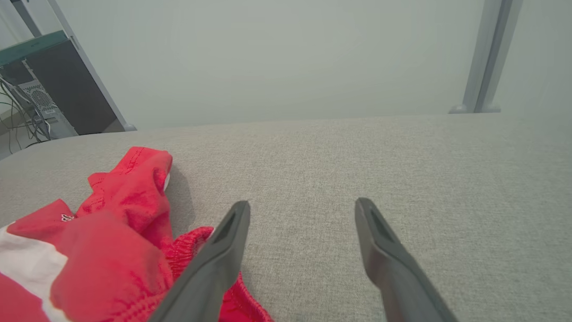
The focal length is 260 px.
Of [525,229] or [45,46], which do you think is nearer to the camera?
[525,229]

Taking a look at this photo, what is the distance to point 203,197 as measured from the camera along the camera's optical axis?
256 mm

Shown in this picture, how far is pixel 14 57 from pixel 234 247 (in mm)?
1485

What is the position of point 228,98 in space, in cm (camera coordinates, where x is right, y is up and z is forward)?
(-15.3, 16.3, 71.9)

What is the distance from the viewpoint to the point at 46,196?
1.049 feet

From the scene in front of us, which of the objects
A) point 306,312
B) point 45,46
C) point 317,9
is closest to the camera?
point 306,312

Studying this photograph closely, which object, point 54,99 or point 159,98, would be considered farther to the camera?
point 54,99

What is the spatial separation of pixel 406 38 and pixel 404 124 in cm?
30.6

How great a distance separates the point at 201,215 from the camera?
23.4cm

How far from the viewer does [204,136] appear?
0.39 metres

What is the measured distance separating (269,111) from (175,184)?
1.516 feet

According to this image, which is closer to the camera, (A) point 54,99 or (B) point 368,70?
(B) point 368,70

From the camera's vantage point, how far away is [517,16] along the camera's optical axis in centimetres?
47.1

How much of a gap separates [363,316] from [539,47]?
647 mm

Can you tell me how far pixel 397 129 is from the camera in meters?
0.32

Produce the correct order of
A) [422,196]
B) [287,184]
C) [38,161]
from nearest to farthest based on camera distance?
[422,196] → [287,184] → [38,161]

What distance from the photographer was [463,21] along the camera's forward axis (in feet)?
1.64

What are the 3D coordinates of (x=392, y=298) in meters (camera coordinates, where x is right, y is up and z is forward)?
(0.029, -0.037, 0.066)

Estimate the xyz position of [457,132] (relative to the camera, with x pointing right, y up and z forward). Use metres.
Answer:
(0.195, 0.032, 0.289)

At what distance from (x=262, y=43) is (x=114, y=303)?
2.031ft

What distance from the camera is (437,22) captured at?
511mm

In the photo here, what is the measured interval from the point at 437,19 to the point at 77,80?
5.166 ft

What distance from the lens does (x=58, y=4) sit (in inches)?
26.75
